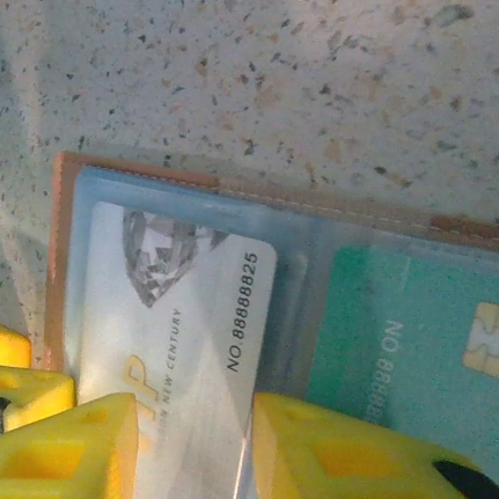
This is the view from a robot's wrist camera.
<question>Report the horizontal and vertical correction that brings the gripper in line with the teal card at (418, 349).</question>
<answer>The offset is 37 mm right and 24 mm up.</answer>
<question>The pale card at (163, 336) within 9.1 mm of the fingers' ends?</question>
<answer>Nope.</answer>
